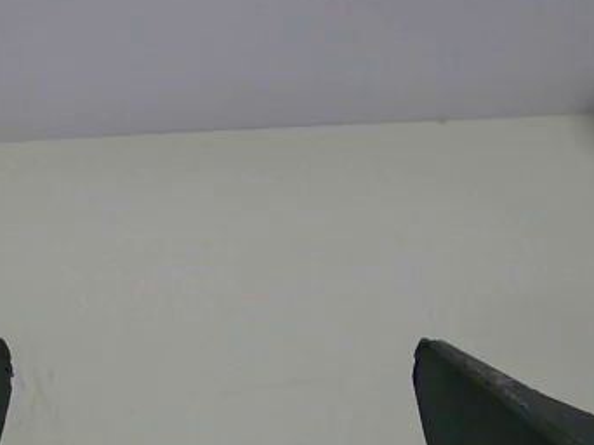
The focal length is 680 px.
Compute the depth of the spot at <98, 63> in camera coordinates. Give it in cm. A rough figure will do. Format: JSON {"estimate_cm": 53}
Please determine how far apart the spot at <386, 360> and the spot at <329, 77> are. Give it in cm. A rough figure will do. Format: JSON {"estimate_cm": 26}
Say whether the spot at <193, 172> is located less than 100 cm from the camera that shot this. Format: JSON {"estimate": true}
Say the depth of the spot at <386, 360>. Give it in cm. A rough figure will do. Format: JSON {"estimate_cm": 53}
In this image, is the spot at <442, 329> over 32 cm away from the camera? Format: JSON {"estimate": true}
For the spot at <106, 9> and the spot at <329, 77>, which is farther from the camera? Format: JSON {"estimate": "spot at <329, 77>"}
